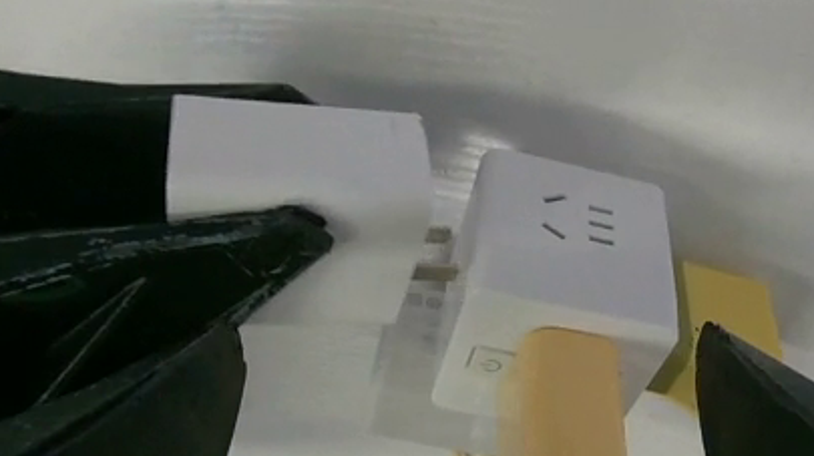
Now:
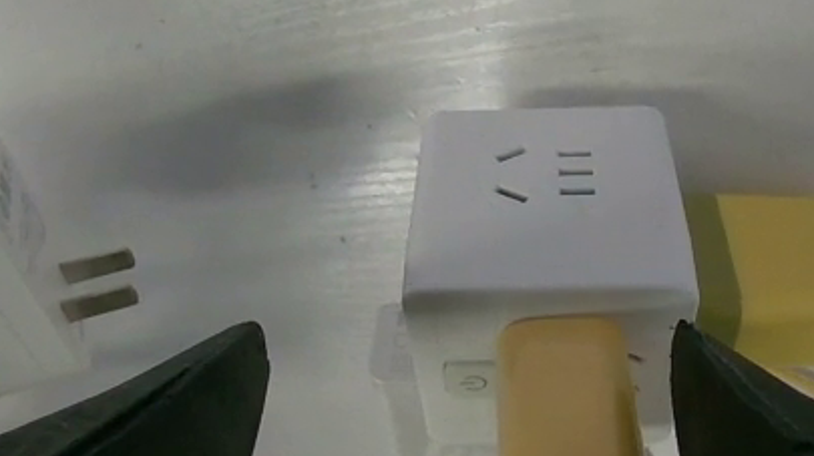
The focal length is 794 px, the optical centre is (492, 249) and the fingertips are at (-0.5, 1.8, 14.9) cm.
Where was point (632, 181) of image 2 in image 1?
[639, 242]
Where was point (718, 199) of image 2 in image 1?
[684, 265]
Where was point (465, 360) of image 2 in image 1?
[491, 347]
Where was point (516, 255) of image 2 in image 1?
[554, 279]
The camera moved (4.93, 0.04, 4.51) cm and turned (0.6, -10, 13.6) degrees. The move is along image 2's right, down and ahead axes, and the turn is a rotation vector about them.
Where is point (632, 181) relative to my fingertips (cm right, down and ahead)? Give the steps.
Match in image 1: (639, 242)
Lens distortion: small
With the camera's turn undone = (639, 242) rotated by (-0.6, 10, -13.6) degrees = (782, 197)
Disparity in x = 782 − 632 = 150 px
Pixels from centre = 782 − 492 = 290 px
Depth = (focal length × move right − pixels from centre × move ahead) / disparity = (794 × 4.93 − 290 × 4.51) / 150 = (3914.42 − 1307.9) / 150 = 2606.52 / 150 = 17.4 cm
Right of the camera = (x − centre x) × depth / focal length = (632 − 492) × 17.4 / 794 = 3.1 cm
Down from the camera = (y − centre y) × depth / focal length = (181 − 249) × 17.4 / 794 = -1.5 cm
From the fingertips = (right, down, depth) − fingertips = (3.1, -1.5, 17.4) − (-0.5, 1.8, 14.9) = (3.6, -3.3, 2.5) cm
Between the fingers? no
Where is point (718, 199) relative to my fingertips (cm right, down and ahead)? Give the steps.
Match in image 1: (684, 265)
Lens distortion: small
With the camera's turn undone = (684, 265) rotated by (-0.6, 10, -13.6) degrees = (837, 209)
Disparity in x = 837 − 718 = 119 px
Pixels from centre = 837 − 492 = 345 px
Depth = (focal length × move right − pixels from centre × move ahead) / disparity = (794 × 4.93 − 345 × 4.51) / 119 = (3914.42 − 1555.95) / 119 = 2358.47 / 119 = 19.8 cm
Right of the camera = (x − centre x) × depth / focal length = (718 − 492) × 19.8 / 794 = 5.6 cm
Down from the camera = (y − centre y) × depth / focal length = (199 − 249) × 19.8 / 794 = -1.2 cm
From the fingertips = (right, down, depth) − fingertips = (5.6, -1.2, 19.8) − (-0.5, 1.8, 14.9) = (6.1, -3.0, 4.9) cm
Between the fingers? no
